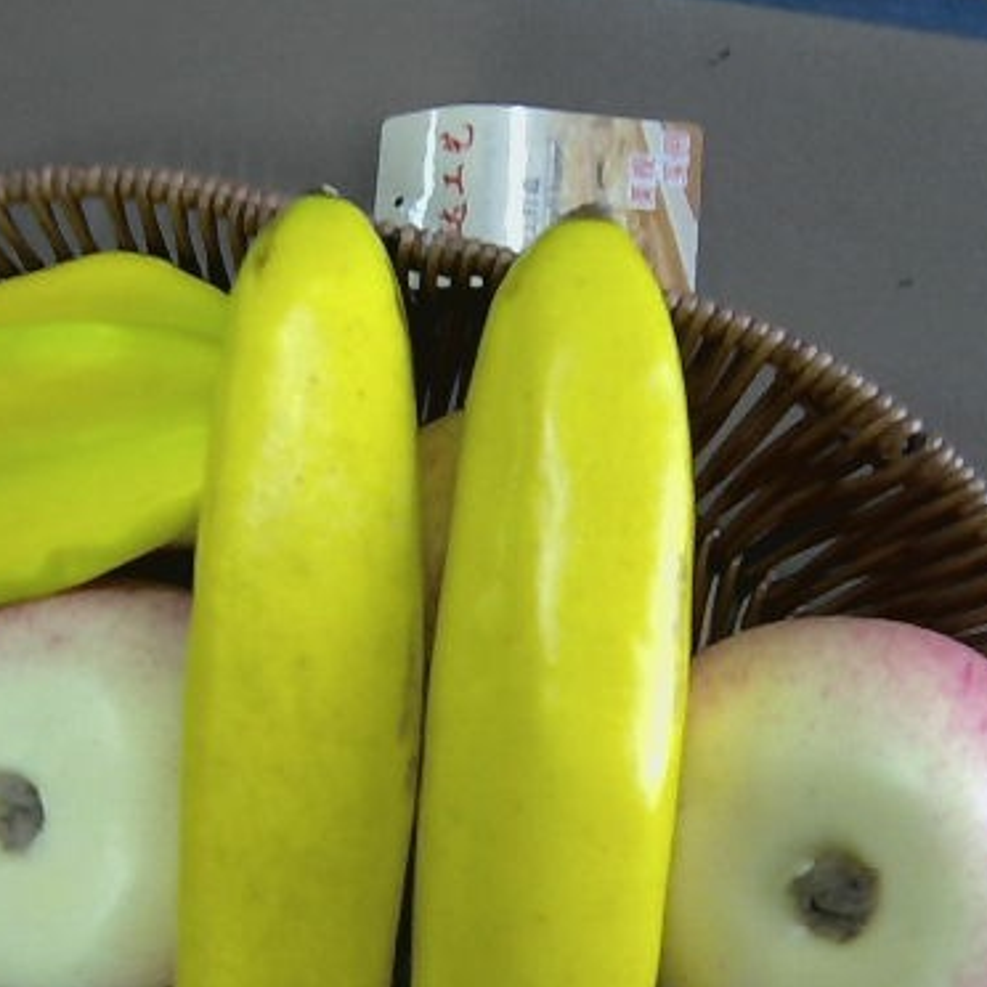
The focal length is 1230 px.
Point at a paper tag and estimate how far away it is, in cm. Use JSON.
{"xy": [489, 173], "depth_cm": 27.0}
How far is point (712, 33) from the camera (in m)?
0.27
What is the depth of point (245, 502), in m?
0.19
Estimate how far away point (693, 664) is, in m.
0.22
